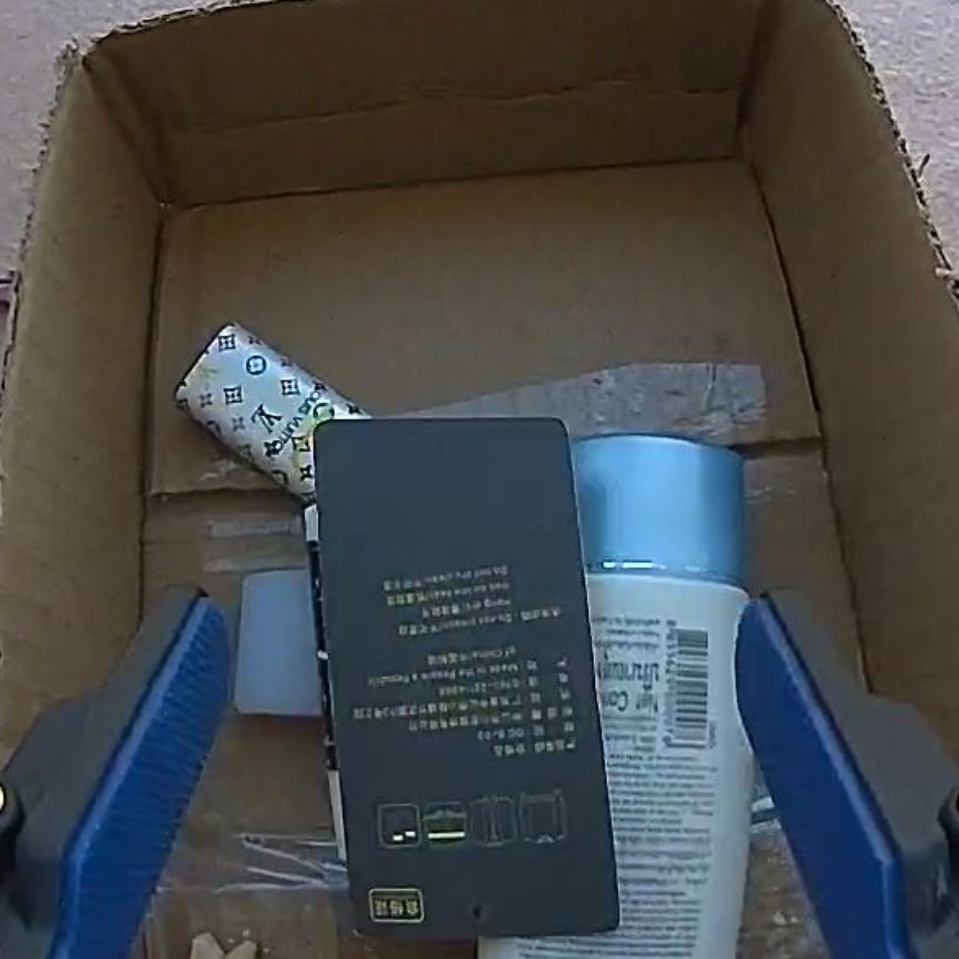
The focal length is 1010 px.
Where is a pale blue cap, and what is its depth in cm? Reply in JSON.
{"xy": [658, 498], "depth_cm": 18.5}
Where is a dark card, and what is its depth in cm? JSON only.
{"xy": [450, 527], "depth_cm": 17.8}
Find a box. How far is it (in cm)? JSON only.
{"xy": [604, 196], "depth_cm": 24.7}
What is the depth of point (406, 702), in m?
0.167
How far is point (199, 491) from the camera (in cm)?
21.7
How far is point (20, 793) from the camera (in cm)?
7.5
